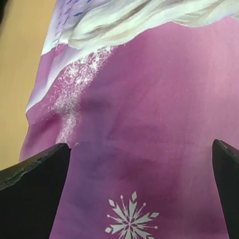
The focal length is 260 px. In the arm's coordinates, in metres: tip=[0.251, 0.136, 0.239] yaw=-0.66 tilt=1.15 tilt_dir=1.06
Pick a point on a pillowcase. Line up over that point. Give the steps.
Pillowcase: pixel (199, 138)
Spot straight below the gripper: (153, 152)
Gap right in the picture: about 0.030 m
Gap up in the picture: about 0.007 m
Picture right, in the arm's axes = (cos(yaw), sin(yaw)) = (cos(-0.66), sin(-0.66)) = (0.790, -0.613)
Picture up, in the arm's axes = (-sin(yaw), cos(yaw)) = (0.613, 0.790)
Move = gap right * picture right + gap up * picture up = 0.030 * (0.790, -0.613) + 0.007 * (0.613, 0.790) = (0.028, -0.013) m
Goal = tip + move = (0.251, 0.136) + (0.028, -0.013) = (0.279, 0.123) m
Distance to move = sqrt(0.028^2 + (-0.013)^2) = 0.031 m
Lined up before moving (within 0.02 m)? 0.031 >= 0.02, so no
